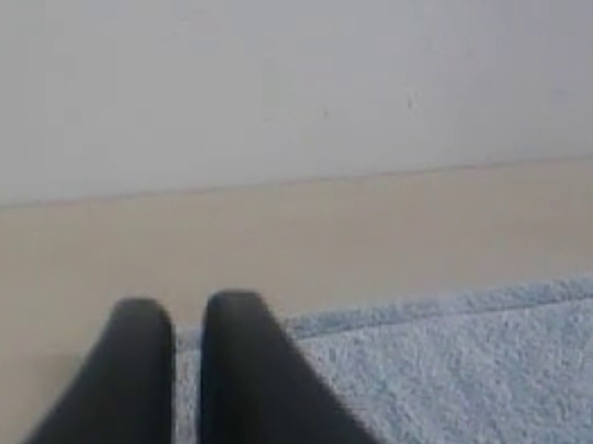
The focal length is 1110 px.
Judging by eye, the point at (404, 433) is 482 mm from the camera.
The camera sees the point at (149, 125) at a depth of 692 mm.
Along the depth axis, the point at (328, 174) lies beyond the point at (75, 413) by 634 mm.
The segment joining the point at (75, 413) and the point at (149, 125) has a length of 612 mm.
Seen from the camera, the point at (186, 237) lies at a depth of 651 mm.
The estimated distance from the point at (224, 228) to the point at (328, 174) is 95 mm.
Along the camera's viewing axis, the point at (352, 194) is 697 mm out.
